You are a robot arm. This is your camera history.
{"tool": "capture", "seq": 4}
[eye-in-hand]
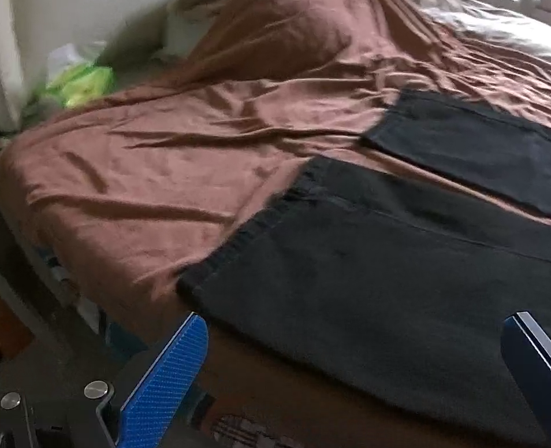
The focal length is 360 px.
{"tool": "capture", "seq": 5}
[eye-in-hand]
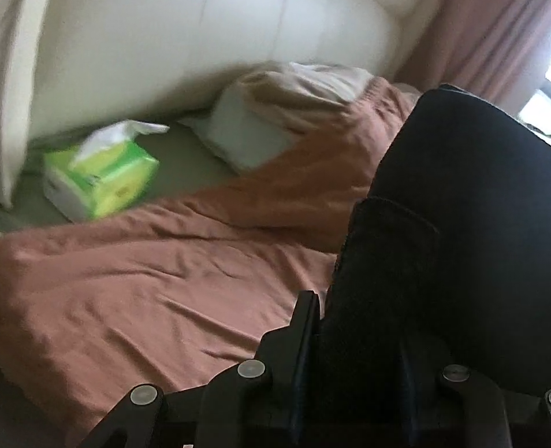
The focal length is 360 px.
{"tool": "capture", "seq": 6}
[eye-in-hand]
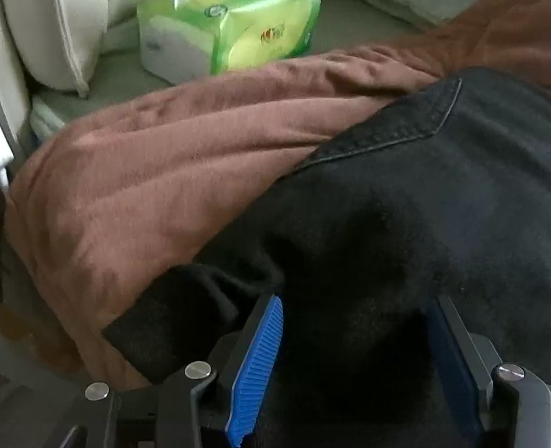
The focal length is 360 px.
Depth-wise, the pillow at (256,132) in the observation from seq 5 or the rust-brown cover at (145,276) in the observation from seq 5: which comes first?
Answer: It looks like the rust-brown cover is nearer.
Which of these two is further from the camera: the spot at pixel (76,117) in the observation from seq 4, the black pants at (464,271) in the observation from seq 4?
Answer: The more distant is the spot at pixel (76,117) in the observation from seq 4.
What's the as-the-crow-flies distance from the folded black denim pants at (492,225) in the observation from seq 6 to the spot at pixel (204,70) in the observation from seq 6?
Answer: Close to 0.196 m.
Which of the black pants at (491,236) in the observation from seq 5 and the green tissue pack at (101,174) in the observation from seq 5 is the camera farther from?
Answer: My answer is the green tissue pack.
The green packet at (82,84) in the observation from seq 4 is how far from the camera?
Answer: Approximately 0.512 m.
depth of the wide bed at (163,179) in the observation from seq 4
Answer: Roughly 0.373 m.
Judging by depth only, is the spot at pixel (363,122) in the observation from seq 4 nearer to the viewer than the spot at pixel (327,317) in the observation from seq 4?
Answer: No.
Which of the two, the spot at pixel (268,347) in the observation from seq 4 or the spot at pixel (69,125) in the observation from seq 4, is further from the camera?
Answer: Looks like the spot at pixel (69,125) in the observation from seq 4.
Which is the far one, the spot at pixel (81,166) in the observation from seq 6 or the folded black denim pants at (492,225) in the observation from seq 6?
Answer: The more distant is the spot at pixel (81,166) in the observation from seq 6.
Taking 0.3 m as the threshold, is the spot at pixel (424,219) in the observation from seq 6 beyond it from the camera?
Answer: No.
